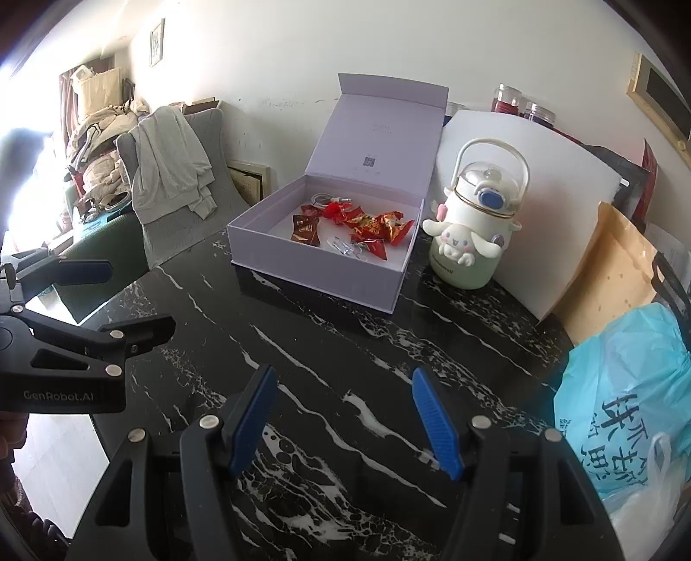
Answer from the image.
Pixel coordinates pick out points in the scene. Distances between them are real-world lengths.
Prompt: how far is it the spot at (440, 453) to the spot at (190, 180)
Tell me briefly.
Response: About 1.036 meters apart.

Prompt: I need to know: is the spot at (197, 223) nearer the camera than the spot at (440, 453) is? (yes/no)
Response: no

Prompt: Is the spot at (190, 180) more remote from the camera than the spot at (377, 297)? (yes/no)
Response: yes

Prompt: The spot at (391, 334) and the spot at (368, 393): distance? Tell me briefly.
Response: 0.076 meters or so.

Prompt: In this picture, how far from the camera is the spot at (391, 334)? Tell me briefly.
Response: 0.279 meters, roughly.

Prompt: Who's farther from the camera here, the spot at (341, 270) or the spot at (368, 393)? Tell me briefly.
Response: I think the spot at (341, 270).

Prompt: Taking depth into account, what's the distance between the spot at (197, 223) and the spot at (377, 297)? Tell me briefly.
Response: Roughly 0.849 meters in a straight line.

